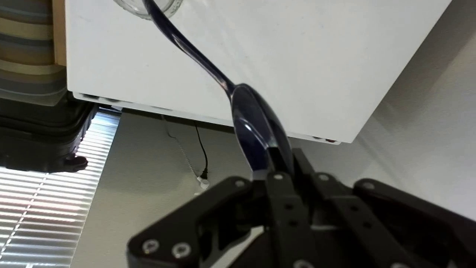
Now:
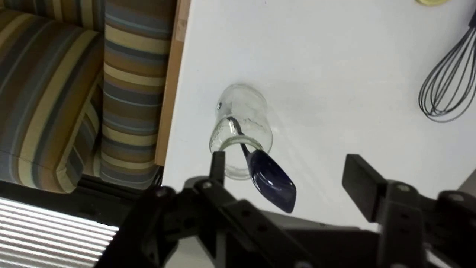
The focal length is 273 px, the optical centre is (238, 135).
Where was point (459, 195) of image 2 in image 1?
on the gripper
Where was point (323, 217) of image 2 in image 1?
hidden
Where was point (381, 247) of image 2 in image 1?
on the gripper
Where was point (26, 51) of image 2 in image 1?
out of view
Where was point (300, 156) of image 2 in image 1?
[236, 40]
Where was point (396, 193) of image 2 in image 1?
on the gripper
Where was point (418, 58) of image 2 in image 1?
out of view
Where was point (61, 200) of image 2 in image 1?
out of view
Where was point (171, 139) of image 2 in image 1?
[68, 17]
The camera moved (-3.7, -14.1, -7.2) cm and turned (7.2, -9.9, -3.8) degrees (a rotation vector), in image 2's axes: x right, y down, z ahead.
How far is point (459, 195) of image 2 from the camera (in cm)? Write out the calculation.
In image 1: it moves with the camera, so can't triangulate
Estimated depth ~ 11.3 cm
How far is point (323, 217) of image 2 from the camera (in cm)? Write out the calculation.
In image 1: hidden, so can't triangulate
Estimated depth ~ 63.2 cm
